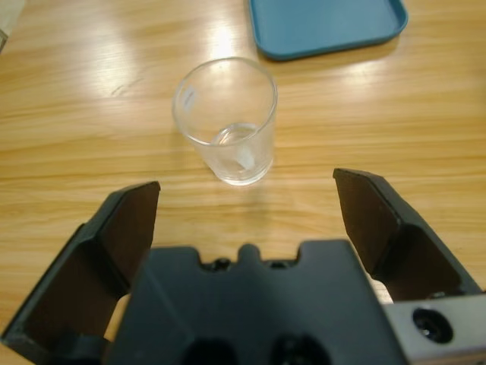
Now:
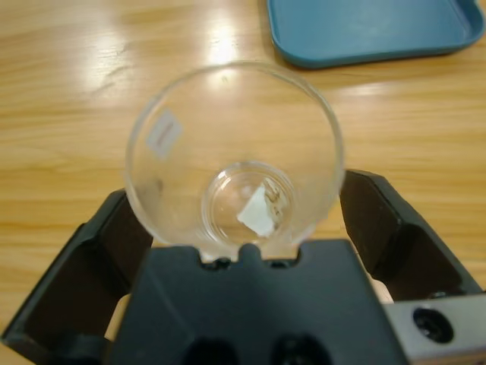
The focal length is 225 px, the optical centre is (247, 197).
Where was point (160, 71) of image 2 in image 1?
[172, 70]
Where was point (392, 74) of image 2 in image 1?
[342, 60]
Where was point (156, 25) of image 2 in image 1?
[164, 35]
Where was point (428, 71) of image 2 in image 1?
[368, 57]
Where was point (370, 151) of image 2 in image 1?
[327, 116]
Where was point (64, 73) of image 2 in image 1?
[96, 75]
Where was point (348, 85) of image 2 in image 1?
[311, 71]
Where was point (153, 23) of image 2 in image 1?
[162, 34]
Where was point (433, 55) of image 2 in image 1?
[373, 44]
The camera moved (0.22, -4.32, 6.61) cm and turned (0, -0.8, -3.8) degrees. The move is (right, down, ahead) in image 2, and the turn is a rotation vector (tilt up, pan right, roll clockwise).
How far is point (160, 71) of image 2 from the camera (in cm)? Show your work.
In image 1: (172, 70)
Lens distortion: small
Corrected for the turn = (172, 70) rotated by (0, 0.8, 3.8) degrees = (184, 66)
Parallax in x = 184 - 160 = 24 px
Pixels from centre = 184 - 247 = -63 px
Depth = (focal length · move right - pixels from centre · move ahead) / parallax = (225 · 0.22 - (-63) · 6.61) / 24 = (49.5 - (-416.43)) / 24 = 465.93 / 24 = 19.4 cm
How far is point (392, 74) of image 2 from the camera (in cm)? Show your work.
In image 1: (342, 60)
Lens distortion: small
Corrected for the turn = (342, 60) rotated by (0, 0.8, 3.8) degrees = (355, 66)
Parallax in x = 355 - 392 = -37 px
Pixels from centre = 355 - 247 = 108 px
Depth = (focal length · move right - pixels from centre · move ahead) / parallax = (225 · 0.22 - 108 · 6.61) / (-37) = (49.5 - 713.88) / (-37) = -664.38 / (-37) = 18.0 cm
